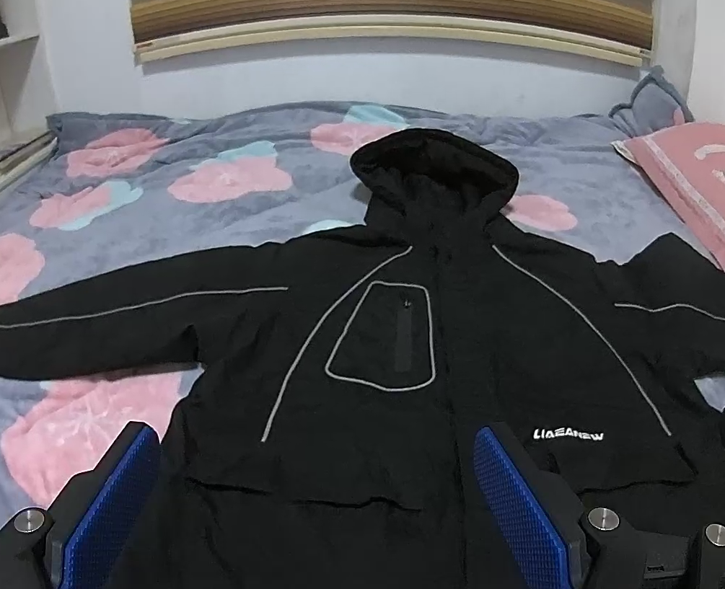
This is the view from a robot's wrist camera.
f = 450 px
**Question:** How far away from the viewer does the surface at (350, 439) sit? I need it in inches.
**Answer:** 14.0

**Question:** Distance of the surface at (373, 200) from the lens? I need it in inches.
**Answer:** 27.5

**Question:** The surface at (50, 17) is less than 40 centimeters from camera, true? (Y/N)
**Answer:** N

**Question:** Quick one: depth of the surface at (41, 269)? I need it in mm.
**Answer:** 594

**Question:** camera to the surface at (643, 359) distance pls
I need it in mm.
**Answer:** 409

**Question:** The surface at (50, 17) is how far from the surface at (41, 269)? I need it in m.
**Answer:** 0.875

